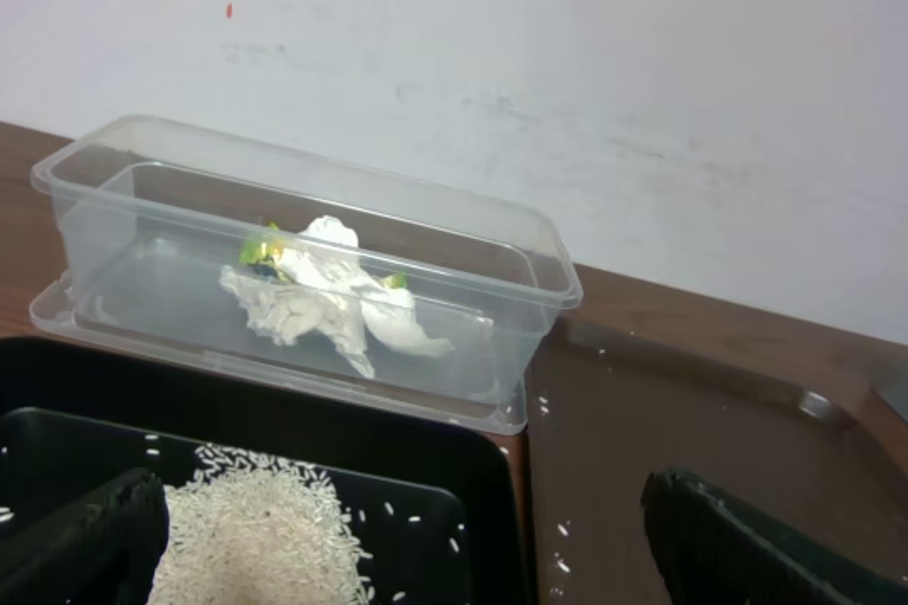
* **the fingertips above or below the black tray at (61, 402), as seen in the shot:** Below.
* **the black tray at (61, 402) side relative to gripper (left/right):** Left.
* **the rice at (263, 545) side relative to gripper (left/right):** Left.
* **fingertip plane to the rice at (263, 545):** 10.1 centimeters.
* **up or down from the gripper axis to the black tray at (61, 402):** Down.
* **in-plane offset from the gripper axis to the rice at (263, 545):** Left 6.3 centimeters, then down 13.3 centimeters.
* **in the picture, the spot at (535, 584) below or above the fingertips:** Below.
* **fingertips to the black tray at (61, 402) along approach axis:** 16.1 centimeters.
